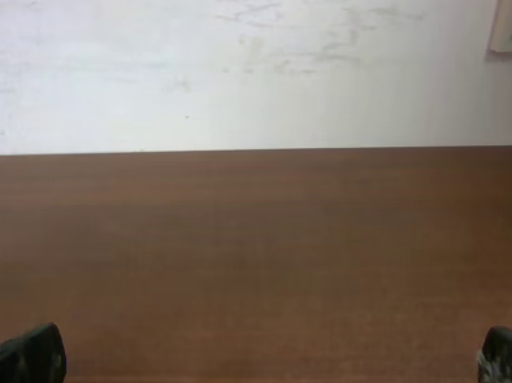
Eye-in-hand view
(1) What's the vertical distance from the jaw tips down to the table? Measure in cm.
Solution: 17.1
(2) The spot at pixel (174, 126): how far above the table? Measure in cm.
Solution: 4.0
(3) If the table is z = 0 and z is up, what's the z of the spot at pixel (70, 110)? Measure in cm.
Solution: 6.6
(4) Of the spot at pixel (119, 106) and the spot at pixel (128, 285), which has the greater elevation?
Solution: spot at pixel (119, 106)
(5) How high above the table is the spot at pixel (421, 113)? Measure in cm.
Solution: 5.3
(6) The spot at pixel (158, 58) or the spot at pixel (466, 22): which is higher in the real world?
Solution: spot at pixel (466, 22)
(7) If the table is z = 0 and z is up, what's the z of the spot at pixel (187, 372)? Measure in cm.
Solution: 0.0
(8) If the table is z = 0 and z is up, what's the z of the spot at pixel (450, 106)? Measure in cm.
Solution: 6.2
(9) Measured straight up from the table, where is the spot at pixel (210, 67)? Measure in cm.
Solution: 12.0
